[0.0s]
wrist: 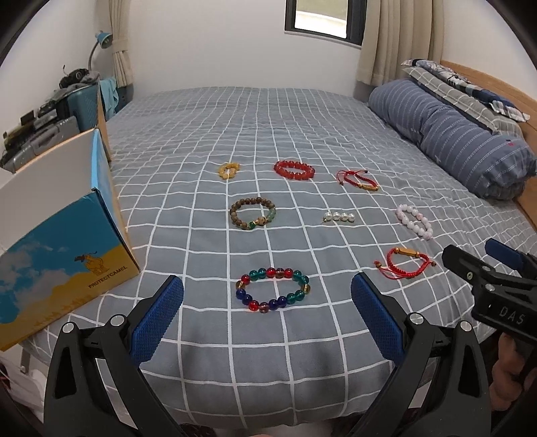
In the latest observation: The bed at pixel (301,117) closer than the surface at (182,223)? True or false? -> False.
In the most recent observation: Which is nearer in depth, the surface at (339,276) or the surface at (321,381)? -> surface at (321,381)
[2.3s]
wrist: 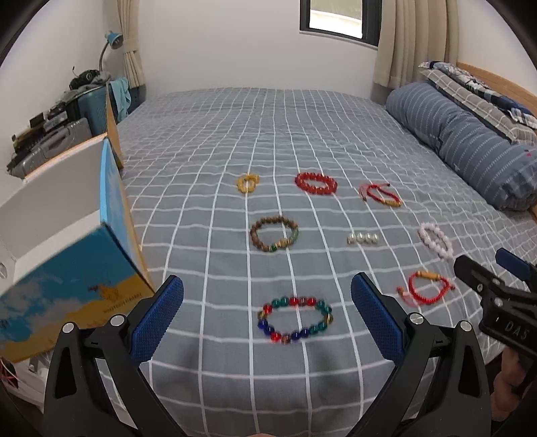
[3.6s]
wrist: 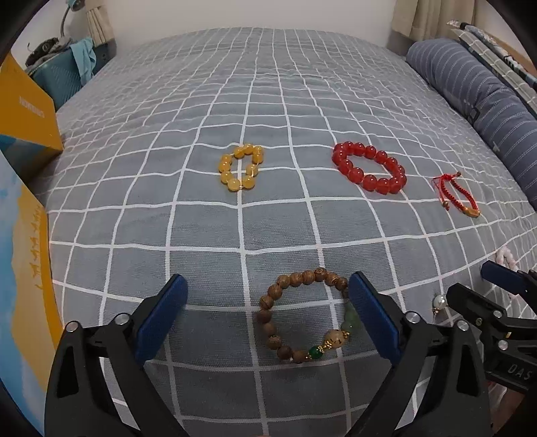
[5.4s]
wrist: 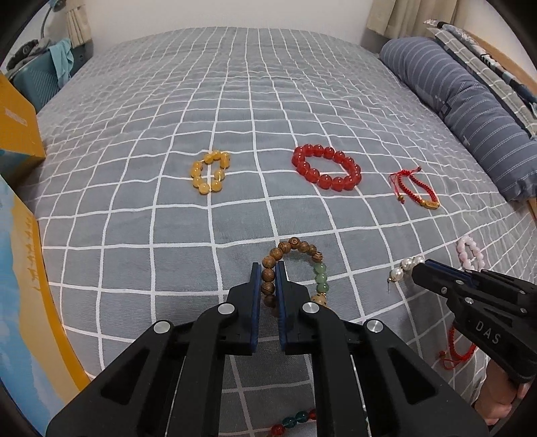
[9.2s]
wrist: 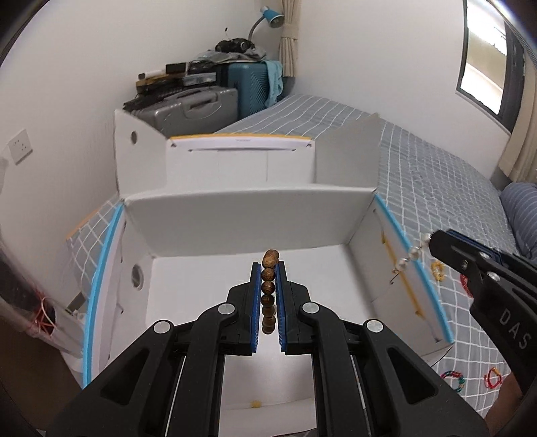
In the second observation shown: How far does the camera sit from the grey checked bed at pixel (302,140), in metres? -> 0.55
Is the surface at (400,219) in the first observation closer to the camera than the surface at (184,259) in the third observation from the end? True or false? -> False.
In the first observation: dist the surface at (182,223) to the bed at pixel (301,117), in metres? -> 0.70
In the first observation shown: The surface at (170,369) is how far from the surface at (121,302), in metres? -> 0.09
